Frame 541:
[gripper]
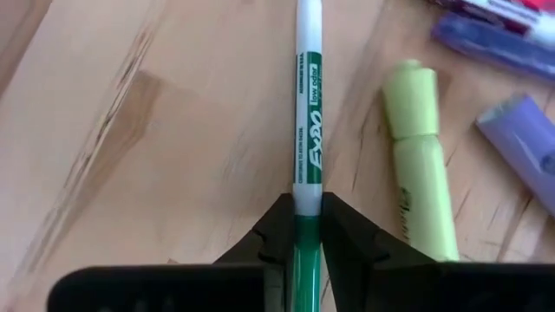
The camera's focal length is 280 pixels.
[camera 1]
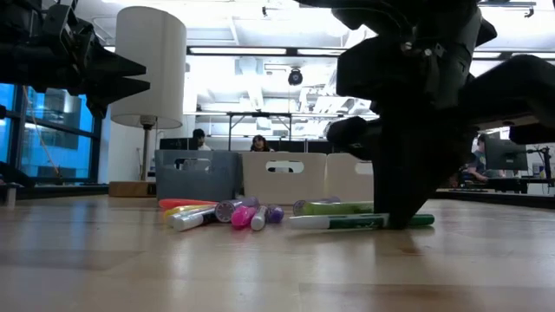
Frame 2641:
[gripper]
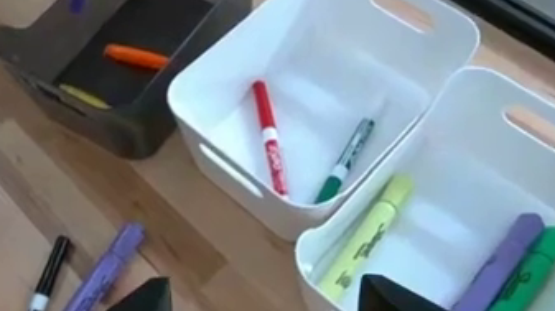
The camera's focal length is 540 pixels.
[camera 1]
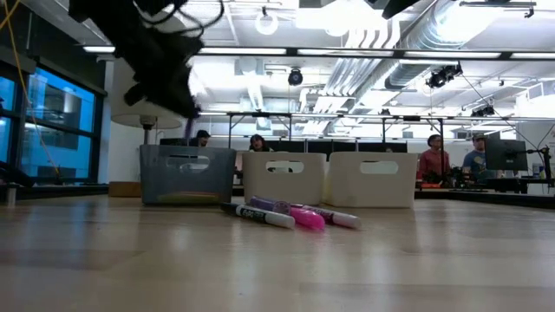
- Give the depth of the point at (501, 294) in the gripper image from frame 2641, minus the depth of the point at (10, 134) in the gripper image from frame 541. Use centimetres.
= 26
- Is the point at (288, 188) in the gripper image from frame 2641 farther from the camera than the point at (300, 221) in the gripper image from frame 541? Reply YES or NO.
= YES
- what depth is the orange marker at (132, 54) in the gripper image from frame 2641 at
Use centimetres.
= 46
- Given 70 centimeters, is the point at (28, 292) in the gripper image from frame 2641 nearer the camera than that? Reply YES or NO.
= YES
